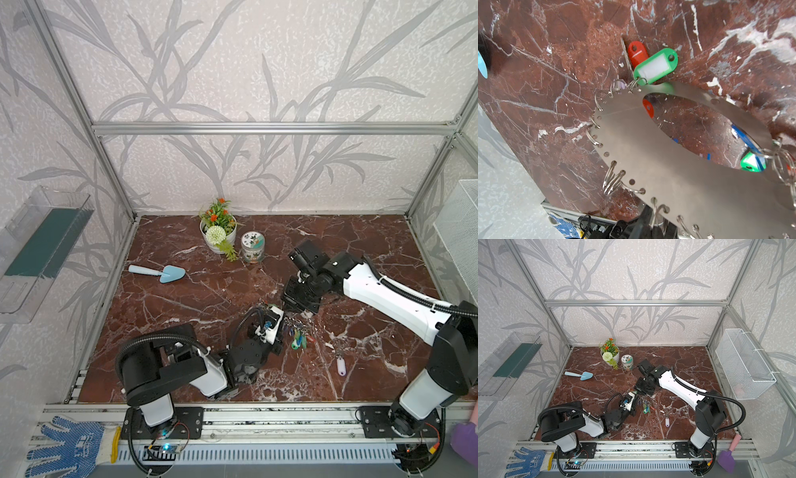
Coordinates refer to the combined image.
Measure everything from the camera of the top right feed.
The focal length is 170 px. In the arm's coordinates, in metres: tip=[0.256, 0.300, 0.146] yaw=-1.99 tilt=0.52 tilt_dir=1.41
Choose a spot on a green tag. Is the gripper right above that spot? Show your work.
Green tag: at (655, 65)
Going straight down, the gripper lands at: (661, 205)
Gap right in the picture ≈ -0.055 m
Gap up in the picture ≈ 0.051 m
Picture right, in the arm's axes = (cos(yaw), sin(yaw)) = (cos(-1.99), sin(-1.99)) = (-0.407, -0.913)
Picture up, in the arm's axes = (-sin(yaw), cos(yaw)) = (0.913, -0.407)
Move = gap right × picture right + gap up × picture up = -0.055 × (-0.407, -0.913) + 0.051 × (0.913, -0.407) = (0.069, 0.029) m
Goal = tip + move = (0.256, 0.300) + (0.069, 0.029) = (0.325, 0.329) m
Distance to move = √(0.069² + 0.029²) = 0.075 m
Lined up (within 0.02 m)? 0.075 ≥ 0.02, so no
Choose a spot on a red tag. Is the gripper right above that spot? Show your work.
Red tag: at (637, 51)
Going straight down, the gripper lands at: (661, 205)
Gap right in the picture ≈ -0.081 m
Gap up in the picture ≈ 0.059 m
Picture right, in the arm's axes = (cos(yaw), sin(yaw)) = (cos(-1.99), sin(-1.99)) = (-0.407, -0.913)
Picture up, in the arm's axes = (-sin(yaw), cos(yaw)) = (0.913, -0.407)
Move = gap right × picture right + gap up × picture up = -0.081 × (-0.407, -0.913) + 0.059 × (0.913, -0.407) = (0.087, 0.050) m
Goal = tip + move = (0.256, 0.300) + (0.087, 0.050) = (0.343, 0.350) m
Distance to move = √(0.087² + 0.050²) = 0.100 m
Lined up (within 0.02 m)? 0.100 ≥ 0.02, so no
